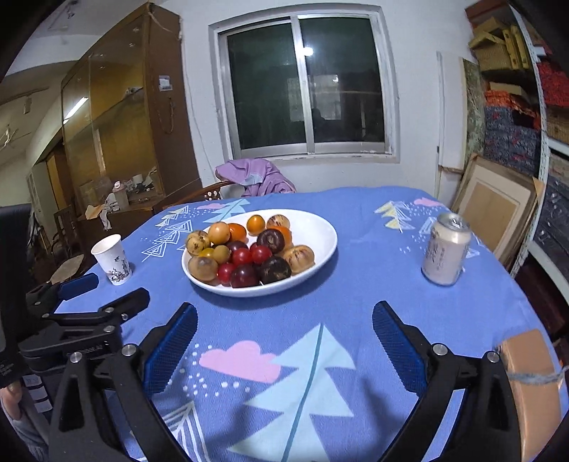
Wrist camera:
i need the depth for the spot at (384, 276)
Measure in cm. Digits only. 29.5
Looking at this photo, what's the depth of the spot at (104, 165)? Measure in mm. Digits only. 1270
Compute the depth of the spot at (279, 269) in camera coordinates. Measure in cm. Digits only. 27.0
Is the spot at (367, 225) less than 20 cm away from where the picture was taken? no
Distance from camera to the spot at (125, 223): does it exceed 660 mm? yes
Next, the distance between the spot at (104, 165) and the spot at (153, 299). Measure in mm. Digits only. 1780
